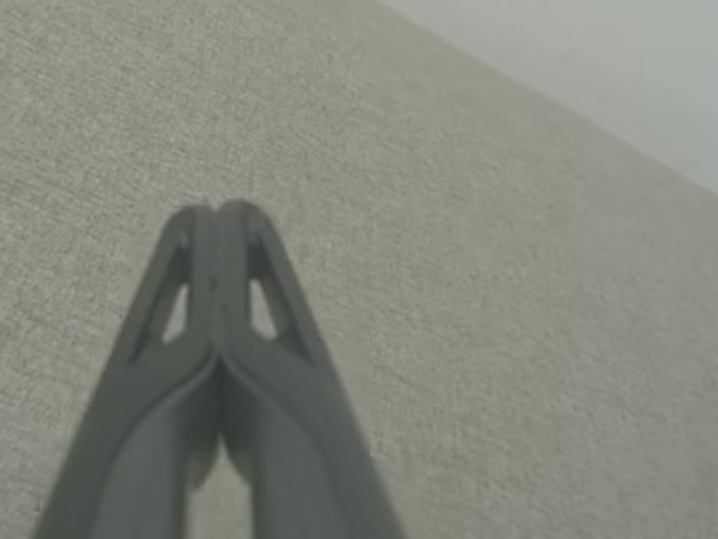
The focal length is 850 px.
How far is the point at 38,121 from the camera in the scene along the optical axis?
247mm

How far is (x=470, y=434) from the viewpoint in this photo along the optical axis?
27.3 centimetres

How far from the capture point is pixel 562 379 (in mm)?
315

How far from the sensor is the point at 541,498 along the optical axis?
0.28 metres

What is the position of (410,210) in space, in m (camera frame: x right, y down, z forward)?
(0.020, -0.023, 0.329)

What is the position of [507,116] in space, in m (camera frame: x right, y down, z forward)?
(0.076, -0.080, 0.440)

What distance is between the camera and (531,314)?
12.96 inches

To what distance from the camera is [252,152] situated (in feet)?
0.97

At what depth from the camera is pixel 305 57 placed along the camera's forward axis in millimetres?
363

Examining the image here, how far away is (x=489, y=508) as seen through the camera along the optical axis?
0.854 feet

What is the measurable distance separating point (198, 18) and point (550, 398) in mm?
200

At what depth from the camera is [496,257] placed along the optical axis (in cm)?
34.2

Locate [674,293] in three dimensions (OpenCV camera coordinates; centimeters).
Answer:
(14.4, 1.0, 40.8)
